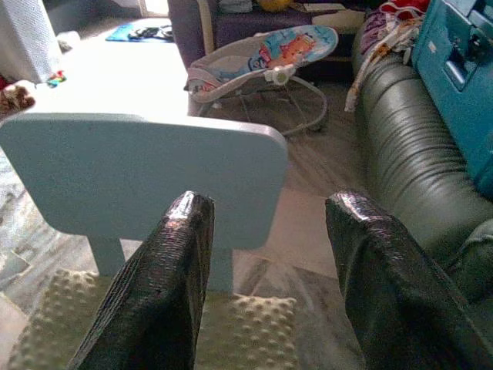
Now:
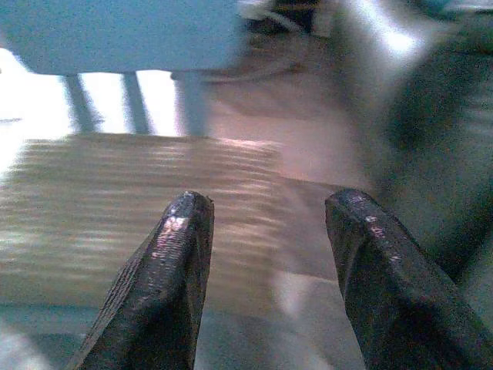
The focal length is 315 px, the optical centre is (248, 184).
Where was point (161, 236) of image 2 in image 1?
on the gripper
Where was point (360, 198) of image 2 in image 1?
on the gripper
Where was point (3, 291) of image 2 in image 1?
out of view
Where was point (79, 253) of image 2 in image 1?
out of view
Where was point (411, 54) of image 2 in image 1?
[444, 226]
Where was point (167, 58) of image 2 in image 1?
hidden
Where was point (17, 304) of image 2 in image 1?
out of view
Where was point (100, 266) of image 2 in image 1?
out of view
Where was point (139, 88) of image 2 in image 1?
hidden
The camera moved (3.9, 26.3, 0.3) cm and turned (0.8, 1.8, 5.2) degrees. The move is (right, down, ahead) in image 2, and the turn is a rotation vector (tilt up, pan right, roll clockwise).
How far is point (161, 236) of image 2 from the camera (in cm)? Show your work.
In image 1: it moves with the camera, so can't triangulate
Depth ≈ 7.0 cm
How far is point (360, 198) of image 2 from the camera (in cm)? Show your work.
In image 1: it moves with the camera, so can't triangulate
Depth ≈ 8.7 cm
